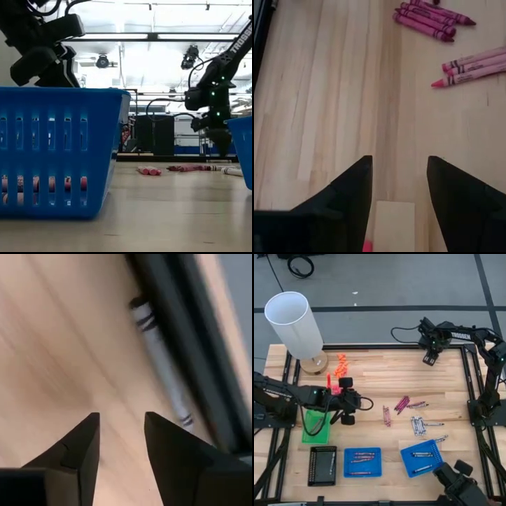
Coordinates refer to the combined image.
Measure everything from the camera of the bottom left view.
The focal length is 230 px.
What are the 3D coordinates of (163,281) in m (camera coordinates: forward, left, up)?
(0.098, -0.016, 0.042)

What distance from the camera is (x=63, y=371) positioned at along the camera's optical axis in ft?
0.370

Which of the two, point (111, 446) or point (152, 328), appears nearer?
point (152, 328)

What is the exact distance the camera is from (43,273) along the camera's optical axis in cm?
9.6

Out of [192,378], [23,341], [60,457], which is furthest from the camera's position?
[192,378]

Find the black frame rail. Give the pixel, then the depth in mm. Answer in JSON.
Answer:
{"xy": [189, 346], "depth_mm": 112}

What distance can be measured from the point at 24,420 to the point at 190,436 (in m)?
0.082

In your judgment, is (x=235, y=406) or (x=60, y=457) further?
(x=235, y=406)

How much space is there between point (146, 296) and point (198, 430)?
93 millimetres

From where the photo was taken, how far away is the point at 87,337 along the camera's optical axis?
0.364 feet

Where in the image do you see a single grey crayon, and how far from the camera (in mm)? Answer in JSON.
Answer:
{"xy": [161, 359], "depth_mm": 123}

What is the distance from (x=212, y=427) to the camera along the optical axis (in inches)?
5.55

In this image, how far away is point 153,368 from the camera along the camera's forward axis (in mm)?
129

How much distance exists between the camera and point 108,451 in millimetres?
137

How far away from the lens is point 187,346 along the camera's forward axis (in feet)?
0.367

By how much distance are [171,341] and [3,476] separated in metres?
0.098

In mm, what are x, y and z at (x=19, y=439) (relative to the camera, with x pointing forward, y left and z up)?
(117, 58, -32)

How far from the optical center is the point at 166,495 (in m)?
0.082

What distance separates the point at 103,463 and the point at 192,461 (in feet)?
0.281
